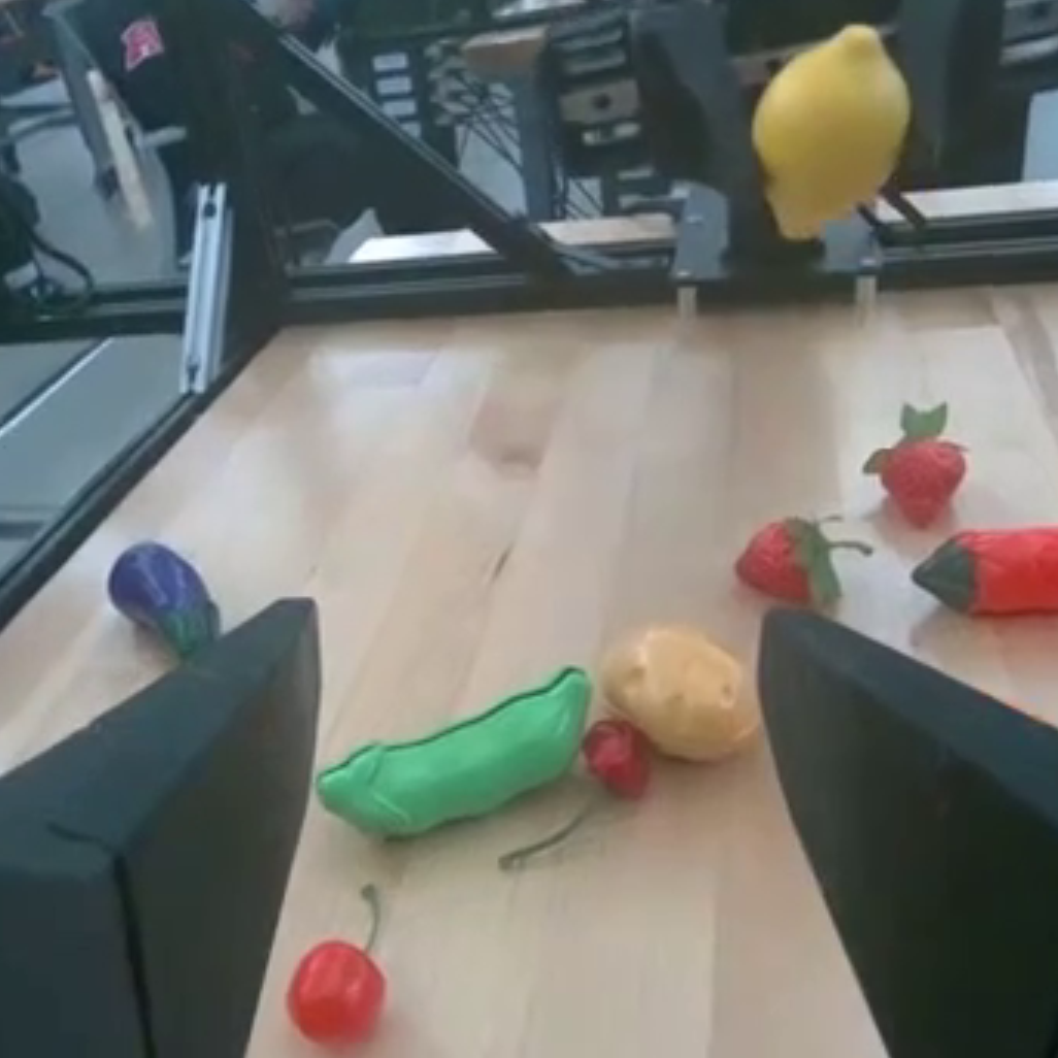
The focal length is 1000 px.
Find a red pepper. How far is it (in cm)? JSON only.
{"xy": [1044, 570], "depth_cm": 35.1}
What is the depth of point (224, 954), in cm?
7.9
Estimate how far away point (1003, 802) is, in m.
0.07
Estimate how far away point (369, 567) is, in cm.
46.6
